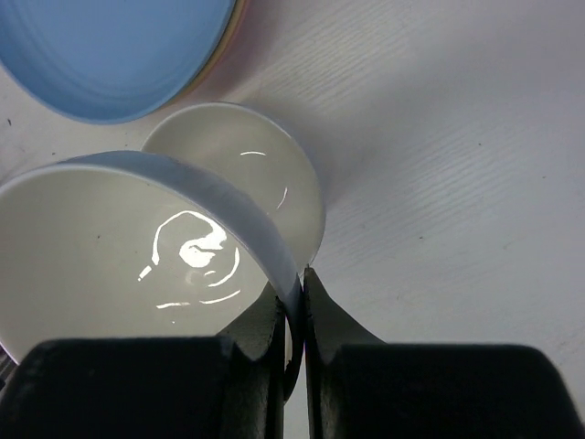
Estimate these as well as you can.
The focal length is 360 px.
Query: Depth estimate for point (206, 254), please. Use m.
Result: 0.163
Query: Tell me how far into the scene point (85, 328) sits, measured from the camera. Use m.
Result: 0.153
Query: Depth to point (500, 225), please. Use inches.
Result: 9.1
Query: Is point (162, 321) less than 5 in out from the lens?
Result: No.
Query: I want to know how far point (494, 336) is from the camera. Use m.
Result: 0.265
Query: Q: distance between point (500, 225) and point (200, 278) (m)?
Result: 0.197
